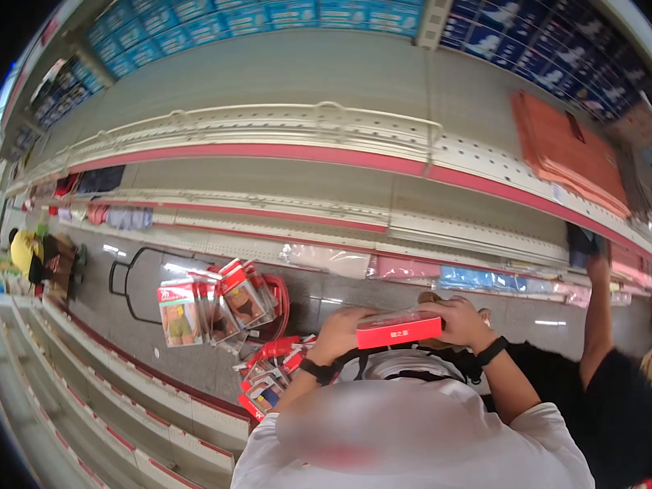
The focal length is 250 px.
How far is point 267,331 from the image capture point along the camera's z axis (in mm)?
1068

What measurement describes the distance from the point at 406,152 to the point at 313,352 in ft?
1.26

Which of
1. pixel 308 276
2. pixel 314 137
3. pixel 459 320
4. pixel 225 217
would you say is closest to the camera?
pixel 314 137

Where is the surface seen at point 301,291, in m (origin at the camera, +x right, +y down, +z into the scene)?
(-0.151, 0.280, 1.485)

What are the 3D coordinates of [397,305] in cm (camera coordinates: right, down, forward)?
(42.9, 36.6, 145.2)

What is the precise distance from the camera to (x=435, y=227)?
60.9 centimetres

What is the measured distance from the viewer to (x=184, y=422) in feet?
3.54

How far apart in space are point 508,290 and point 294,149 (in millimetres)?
1454

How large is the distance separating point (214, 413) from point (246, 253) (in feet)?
3.16

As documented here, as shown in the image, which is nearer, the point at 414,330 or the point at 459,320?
the point at 414,330

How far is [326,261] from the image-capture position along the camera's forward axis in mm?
1172

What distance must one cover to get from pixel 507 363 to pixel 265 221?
0.91 meters

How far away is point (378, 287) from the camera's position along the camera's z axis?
56.07 inches

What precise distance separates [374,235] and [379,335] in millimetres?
609

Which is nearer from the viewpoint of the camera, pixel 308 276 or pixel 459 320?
pixel 459 320

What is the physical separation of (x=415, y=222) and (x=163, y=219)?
1105 mm

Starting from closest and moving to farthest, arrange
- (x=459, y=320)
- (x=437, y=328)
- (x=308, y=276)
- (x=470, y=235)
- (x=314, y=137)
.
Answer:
(x=314, y=137)
(x=437, y=328)
(x=459, y=320)
(x=470, y=235)
(x=308, y=276)

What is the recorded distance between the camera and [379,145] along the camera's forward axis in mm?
298

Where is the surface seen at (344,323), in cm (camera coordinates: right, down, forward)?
(3.4, 15.4, 47.3)

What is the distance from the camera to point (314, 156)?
1.048 feet

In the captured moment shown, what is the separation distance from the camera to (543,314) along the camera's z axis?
4.758 ft

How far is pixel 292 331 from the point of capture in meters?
1.39
